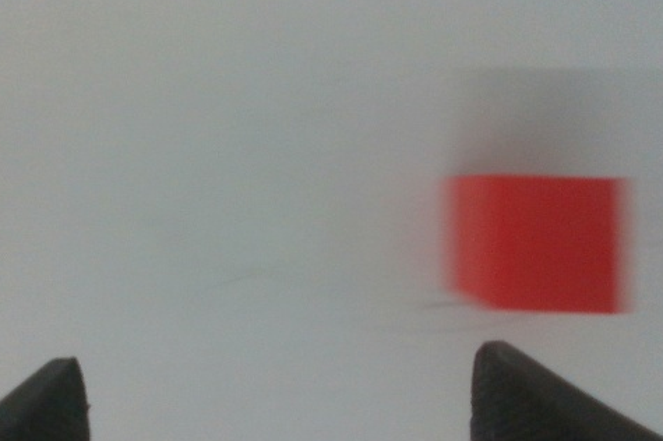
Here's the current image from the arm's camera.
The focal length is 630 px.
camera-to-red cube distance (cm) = 20
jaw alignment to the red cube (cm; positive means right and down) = 8, 0
